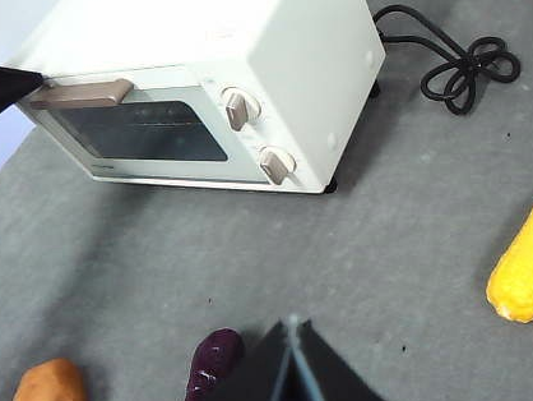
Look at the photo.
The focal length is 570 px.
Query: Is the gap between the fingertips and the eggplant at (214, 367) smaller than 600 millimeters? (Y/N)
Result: Y
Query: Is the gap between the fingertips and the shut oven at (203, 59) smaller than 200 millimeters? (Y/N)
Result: N
